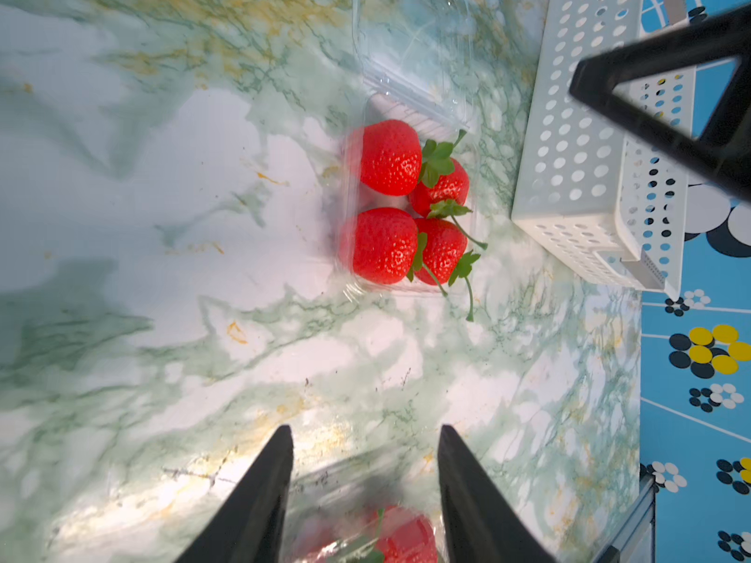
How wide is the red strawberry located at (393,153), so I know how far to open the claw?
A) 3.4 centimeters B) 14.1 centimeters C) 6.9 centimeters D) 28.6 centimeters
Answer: A
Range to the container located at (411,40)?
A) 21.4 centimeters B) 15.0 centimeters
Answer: A
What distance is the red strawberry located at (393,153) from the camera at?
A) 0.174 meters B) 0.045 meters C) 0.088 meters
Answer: A
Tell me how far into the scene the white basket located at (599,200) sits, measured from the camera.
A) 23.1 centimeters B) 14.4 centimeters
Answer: A
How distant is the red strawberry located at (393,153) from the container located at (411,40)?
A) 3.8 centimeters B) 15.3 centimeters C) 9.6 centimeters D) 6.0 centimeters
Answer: C
